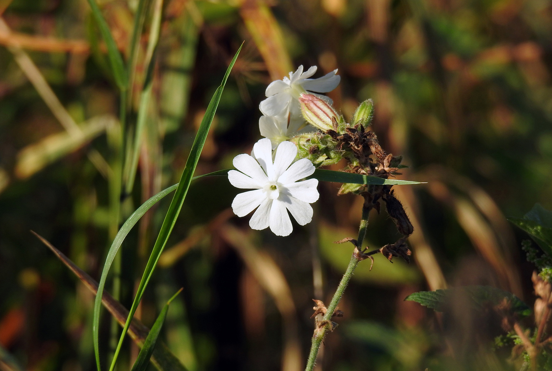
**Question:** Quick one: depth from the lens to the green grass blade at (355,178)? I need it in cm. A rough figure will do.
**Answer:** 17cm

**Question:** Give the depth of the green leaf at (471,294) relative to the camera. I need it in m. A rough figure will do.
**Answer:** 0.17m

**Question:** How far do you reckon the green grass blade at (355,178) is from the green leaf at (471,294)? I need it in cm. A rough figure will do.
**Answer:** 5cm

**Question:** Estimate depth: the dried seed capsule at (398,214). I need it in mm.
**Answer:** 171mm

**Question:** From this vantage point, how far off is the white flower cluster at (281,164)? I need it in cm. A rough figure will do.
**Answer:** 17cm

